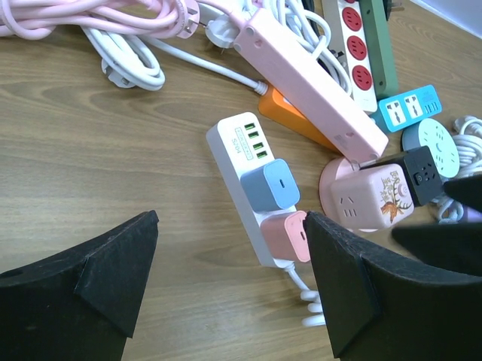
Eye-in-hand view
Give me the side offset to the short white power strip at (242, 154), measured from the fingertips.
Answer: 6 mm right
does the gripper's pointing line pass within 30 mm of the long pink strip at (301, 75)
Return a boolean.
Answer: false
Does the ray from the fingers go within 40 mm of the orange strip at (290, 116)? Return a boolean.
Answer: false
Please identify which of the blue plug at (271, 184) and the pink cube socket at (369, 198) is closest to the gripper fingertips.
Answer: the blue plug
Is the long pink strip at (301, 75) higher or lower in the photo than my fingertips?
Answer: higher
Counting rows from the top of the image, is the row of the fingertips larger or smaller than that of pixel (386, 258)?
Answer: smaller
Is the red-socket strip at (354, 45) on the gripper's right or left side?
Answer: right
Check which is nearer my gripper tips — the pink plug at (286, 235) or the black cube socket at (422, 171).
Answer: the pink plug
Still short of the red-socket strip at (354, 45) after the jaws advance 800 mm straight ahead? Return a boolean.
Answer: false
